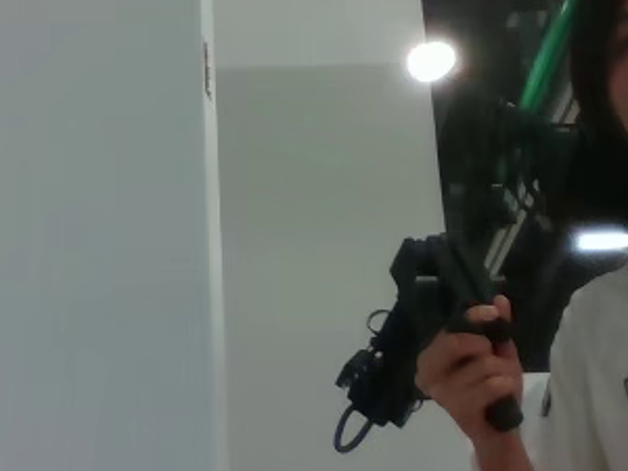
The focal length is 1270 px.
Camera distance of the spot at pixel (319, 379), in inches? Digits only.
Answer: 72
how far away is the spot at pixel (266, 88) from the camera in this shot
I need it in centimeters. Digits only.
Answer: 199
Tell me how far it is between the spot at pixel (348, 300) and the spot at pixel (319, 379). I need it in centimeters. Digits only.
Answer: 13
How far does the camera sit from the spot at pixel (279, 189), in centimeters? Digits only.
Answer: 194
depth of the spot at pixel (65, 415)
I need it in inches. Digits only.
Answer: 32
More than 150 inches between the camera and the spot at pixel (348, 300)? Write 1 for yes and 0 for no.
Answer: 0
